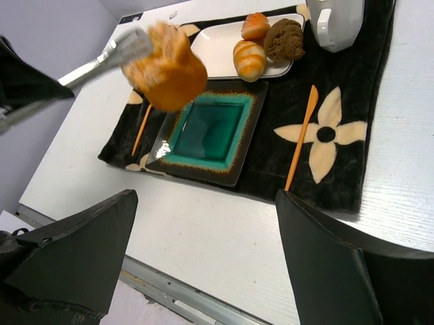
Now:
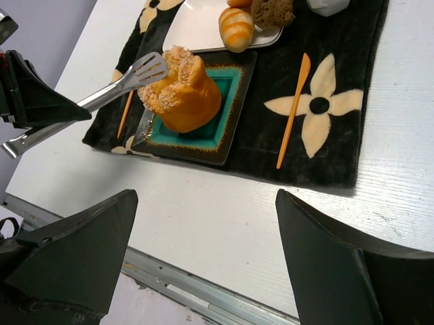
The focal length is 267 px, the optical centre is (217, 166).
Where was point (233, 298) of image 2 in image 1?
[239, 316]
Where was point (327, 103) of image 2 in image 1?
[334, 133]
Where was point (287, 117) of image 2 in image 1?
[295, 144]
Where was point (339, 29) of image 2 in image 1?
[345, 65]
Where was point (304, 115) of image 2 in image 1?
[312, 143]
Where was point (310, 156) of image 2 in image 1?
[317, 182]
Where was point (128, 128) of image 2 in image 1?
[143, 146]
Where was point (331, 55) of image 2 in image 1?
[337, 88]
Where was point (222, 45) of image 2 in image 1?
[236, 74]
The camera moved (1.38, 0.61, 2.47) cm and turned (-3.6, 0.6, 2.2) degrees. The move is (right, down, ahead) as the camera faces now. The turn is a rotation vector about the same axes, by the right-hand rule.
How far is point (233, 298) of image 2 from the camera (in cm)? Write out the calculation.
Match in image 1: (239, 316)
Lens distortion: small
Without the rotation = (239, 316) rotated by (3.6, -0.6, -2.2) degrees = (241, 294)
Disparity in x = 241 - 233 = 8 px, too small to triangulate
Estimated depth ~ 35.7 cm
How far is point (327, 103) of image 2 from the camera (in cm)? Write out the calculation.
Match in image 1: (334, 133)
Lens distortion: small
Without the rotation = (334, 133) rotated by (3.6, -0.6, -2.2) degrees = (330, 112)
Disparity in y = 112 - 103 = 9 px, too small to triangulate
Estimated depth ~ 37.2 cm
